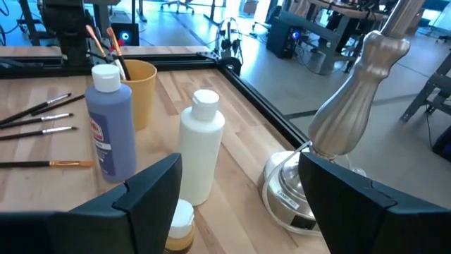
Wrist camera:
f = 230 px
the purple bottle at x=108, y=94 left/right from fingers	13.8 centimetres to the left.
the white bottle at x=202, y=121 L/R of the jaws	Left.
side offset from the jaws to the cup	16.0 centimetres to the left.
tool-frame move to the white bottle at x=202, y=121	3.4 centimetres to the left, 2.4 centimetres down and 13.1 centimetres forward.
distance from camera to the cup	41.2 centimetres.
